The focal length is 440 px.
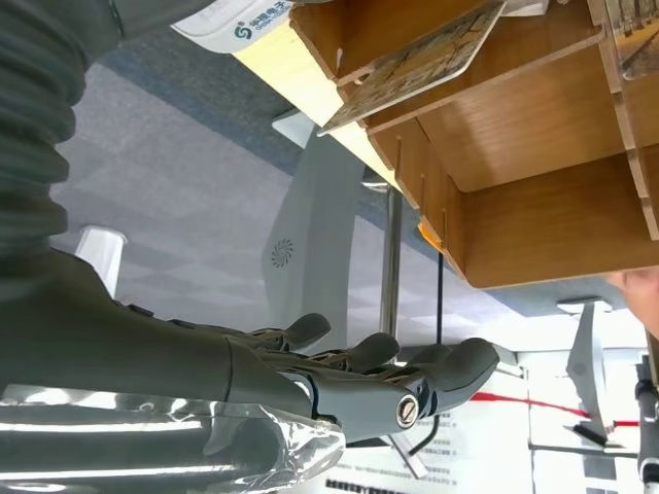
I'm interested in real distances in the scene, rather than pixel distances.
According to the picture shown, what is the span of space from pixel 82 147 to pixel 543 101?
83.96 inches

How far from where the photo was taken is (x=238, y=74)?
1.44 metres

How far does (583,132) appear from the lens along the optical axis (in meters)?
0.22

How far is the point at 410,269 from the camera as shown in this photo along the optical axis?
2910 millimetres

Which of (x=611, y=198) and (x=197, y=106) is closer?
(x=611, y=198)

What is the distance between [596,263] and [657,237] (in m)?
0.03

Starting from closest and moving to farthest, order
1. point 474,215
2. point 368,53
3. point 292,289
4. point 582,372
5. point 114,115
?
point 368,53 → point 474,215 → point 292,289 → point 114,115 → point 582,372

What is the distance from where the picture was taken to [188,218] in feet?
8.40

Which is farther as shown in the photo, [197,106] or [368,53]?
[197,106]

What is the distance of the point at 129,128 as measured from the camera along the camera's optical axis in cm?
179.9

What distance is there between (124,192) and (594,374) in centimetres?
322.0

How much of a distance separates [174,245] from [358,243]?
1.24 m

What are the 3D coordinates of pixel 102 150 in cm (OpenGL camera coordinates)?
(-97.0, 41.3, -197.7)

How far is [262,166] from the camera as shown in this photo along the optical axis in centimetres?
195.3

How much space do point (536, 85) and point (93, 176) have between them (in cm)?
236.6

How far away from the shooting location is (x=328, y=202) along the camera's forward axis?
4.648 ft

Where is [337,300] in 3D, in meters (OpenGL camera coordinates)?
(0.027, -0.163, -1.366)

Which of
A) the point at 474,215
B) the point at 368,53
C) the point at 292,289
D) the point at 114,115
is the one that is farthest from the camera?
the point at 114,115

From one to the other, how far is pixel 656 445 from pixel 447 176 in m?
1.77

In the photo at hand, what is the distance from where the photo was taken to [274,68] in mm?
304

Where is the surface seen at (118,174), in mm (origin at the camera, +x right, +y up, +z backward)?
(-990, 343, -2171)

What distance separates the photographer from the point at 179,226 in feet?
8.79
